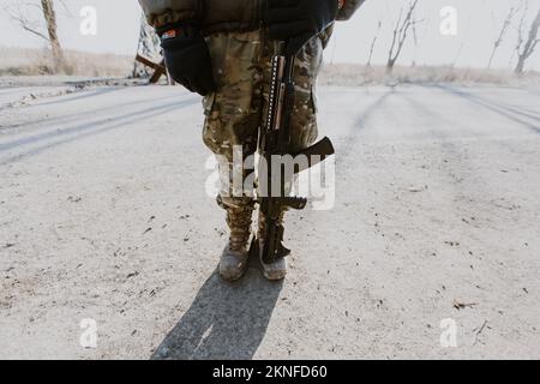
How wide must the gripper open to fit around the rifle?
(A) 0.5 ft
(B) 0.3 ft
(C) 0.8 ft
(C)
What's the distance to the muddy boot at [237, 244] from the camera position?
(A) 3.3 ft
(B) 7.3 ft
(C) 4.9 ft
(C)
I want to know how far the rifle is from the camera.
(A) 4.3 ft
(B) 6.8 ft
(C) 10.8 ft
(A)
